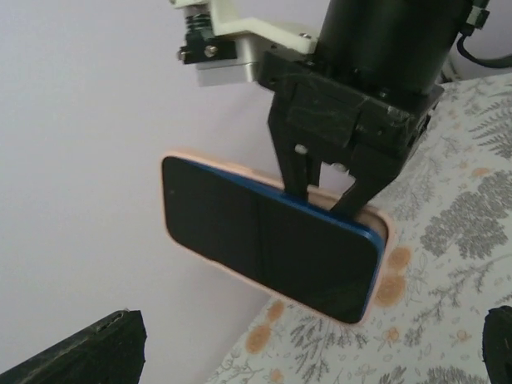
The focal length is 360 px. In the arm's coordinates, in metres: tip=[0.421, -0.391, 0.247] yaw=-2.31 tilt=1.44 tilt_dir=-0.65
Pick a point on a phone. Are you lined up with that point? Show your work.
Phone: at (307, 253)
Where the gripper would land, going straight down: below the picture
Error right in the picture ≈ -0.033 m
Error up in the picture ≈ 0.089 m
Picture right, in the arm's axes = (cos(yaw), sin(yaw)) = (cos(-2.31), sin(-2.31)) = (-0.674, -0.739)
Picture up, in the arm's axes = (-sin(yaw), cos(yaw)) = (0.739, -0.674)
Move = error right · picture right + error up · picture up = -0.033 · (-0.674, -0.739) + 0.089 · (0.739, -0.674) = (0.088, -0.036) m
Goal = tip + move = (0.421, -0.391) + (0.088, -0.036) = (0.509, -0.427) m
Length of the move = √(0.088² + (-0.036)²) = 0.095 m
Lined up (within 0.02 m)? 0.095 ≥ 0.02, so no
